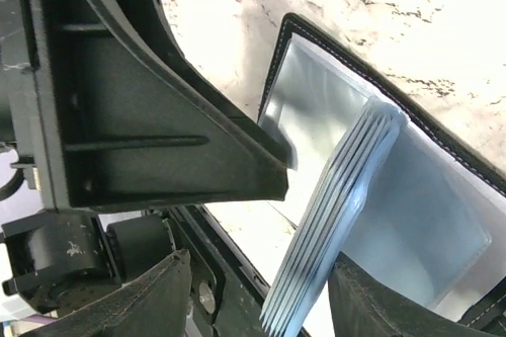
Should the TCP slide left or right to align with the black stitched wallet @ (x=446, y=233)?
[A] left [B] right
B
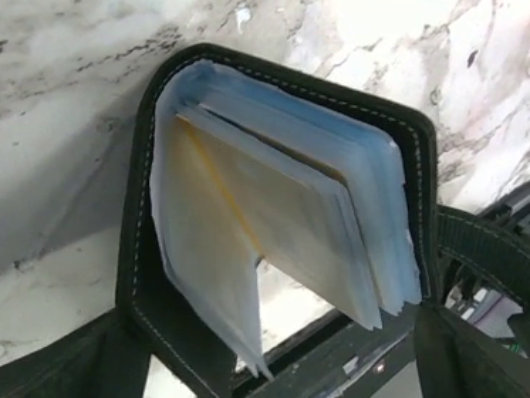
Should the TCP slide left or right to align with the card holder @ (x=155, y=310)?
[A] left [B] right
A
